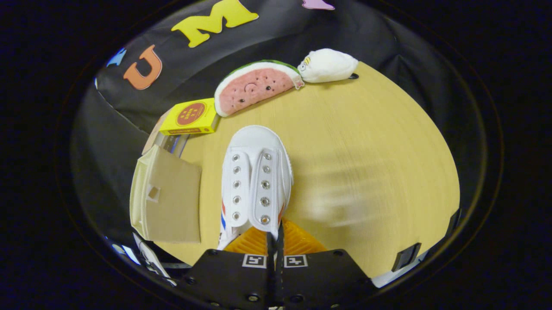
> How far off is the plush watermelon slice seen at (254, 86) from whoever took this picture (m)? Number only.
0.357
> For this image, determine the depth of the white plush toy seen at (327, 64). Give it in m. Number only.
0.291
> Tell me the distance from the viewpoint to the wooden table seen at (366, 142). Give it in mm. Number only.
251
